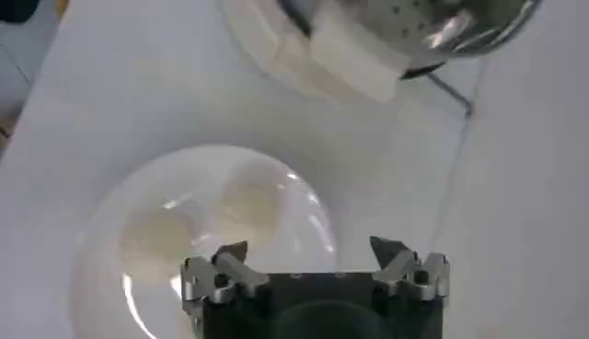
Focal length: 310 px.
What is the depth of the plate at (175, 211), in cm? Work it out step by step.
Actual size ≈ 28.6 cm
Opposite edges: (70, 298), (308, 184)
Size in pixels = √((308 - 70)² + (298 - 184)²) = 264 px
Distance from the camera = focal length × actual size / size in pixels = 310 × 28.6 / 264 = 33.6 cm
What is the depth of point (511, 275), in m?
0.495
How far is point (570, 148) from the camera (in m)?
0.549
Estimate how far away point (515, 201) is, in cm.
50.5
